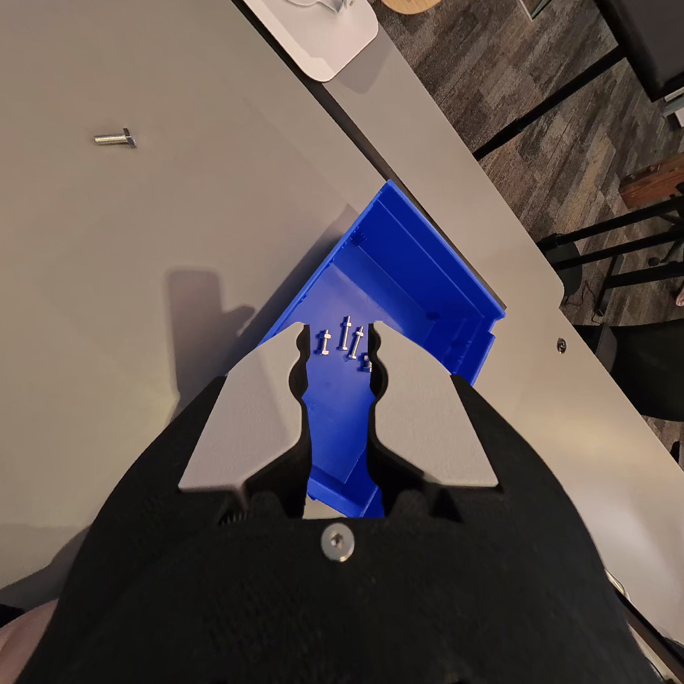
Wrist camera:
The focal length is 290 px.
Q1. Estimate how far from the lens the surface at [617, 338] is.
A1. Approx. 924 millimetres

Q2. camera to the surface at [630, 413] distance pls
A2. Approx. 745 millimetres

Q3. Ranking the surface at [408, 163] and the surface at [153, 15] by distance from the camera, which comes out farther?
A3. The surface at [408, 163]

